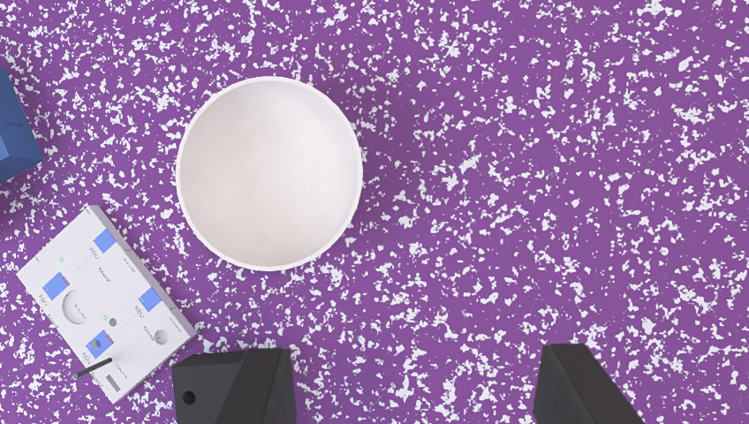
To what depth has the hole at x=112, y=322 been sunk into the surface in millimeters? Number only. 7
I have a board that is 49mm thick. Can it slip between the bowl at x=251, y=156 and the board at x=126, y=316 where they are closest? Yes
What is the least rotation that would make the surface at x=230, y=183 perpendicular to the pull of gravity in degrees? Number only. 39
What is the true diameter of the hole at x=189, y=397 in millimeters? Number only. 10
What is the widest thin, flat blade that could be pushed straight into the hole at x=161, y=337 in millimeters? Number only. 12
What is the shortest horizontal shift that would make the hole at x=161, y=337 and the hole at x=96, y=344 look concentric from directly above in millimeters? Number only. 56
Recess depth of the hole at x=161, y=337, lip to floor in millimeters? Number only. 4
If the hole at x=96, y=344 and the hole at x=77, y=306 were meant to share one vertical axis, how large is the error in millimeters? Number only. 34
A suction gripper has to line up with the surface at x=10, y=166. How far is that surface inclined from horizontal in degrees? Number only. 90
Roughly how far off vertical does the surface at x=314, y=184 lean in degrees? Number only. 90
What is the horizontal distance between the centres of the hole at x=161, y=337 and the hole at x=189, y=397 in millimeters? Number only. 51
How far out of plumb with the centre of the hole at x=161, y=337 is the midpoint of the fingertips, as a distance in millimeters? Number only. 214
